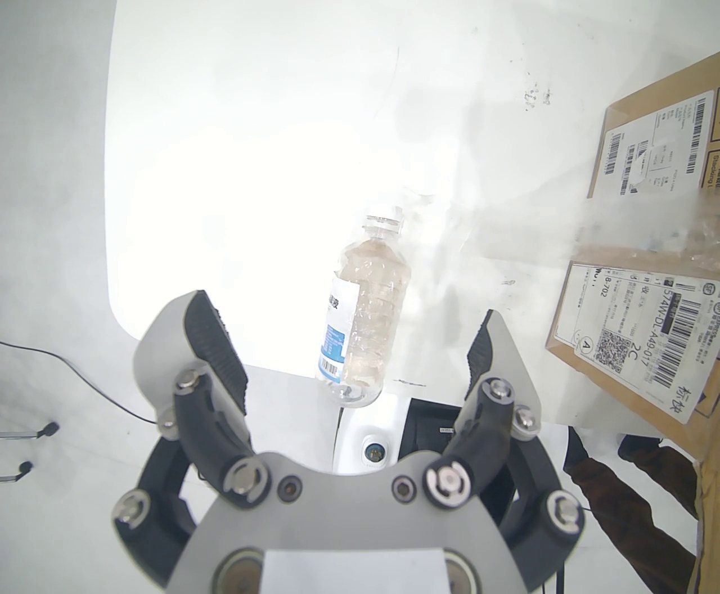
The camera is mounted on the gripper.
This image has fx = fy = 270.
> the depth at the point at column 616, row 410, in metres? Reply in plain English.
It's about 0.286 metres away.
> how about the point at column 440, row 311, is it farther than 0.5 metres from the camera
No.
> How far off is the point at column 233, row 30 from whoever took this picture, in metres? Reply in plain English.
0.228 metres from the camera.
